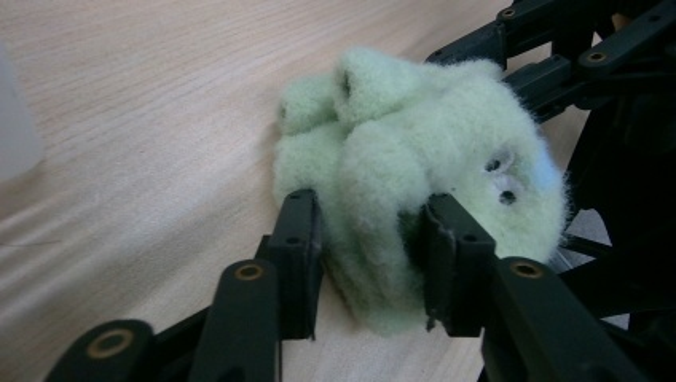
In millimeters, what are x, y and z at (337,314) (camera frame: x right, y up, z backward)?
(0, -39, -109)

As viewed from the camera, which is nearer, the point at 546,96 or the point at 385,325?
the point at 385,325

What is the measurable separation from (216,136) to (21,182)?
0.162 ft

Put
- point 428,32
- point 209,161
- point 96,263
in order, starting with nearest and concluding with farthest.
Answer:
point 96,263, point 209,161, point 428,32

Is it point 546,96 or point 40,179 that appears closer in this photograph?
point 40,179

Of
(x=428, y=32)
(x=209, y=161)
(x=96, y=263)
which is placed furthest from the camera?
(x=428, y=32)

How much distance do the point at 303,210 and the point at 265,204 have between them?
31mm

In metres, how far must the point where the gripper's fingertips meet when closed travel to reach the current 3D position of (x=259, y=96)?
0.058

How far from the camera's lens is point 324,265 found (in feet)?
0.334

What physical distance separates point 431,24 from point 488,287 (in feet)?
0.576

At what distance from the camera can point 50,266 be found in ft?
0.263

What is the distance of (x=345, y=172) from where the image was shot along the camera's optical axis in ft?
0.284

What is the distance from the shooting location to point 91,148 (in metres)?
0.093

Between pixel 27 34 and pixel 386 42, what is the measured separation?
138mm

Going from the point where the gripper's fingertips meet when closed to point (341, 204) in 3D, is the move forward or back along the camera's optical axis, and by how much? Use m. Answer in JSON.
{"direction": "back", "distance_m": 0.023}

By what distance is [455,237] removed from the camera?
0.228 feet

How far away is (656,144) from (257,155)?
207 millimetres

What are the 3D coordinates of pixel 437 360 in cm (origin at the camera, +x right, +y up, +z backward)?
(3.5, -5.9, -12.0)

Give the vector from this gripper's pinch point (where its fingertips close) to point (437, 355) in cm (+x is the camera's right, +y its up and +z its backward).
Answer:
(2.5, -5.0, -0.8)

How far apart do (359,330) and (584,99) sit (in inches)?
4.55

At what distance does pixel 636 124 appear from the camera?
0.181 m

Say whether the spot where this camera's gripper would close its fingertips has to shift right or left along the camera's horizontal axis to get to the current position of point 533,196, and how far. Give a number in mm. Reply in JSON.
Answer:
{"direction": "right", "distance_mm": 42}

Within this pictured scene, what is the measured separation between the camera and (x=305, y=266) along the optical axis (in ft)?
0.224

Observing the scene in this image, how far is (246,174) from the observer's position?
112 millimetres

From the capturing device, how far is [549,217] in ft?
0.296

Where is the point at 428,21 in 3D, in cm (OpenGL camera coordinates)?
(5.2, 9.8, -19.8)
